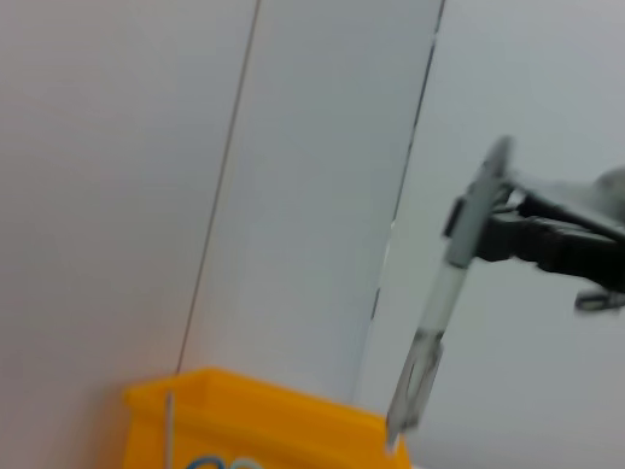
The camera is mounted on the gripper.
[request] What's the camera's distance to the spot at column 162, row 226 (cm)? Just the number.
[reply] 58.1
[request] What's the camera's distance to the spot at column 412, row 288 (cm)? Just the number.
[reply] 97.4
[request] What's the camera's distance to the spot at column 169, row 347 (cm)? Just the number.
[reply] 62.4
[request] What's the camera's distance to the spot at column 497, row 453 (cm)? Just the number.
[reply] 93.7
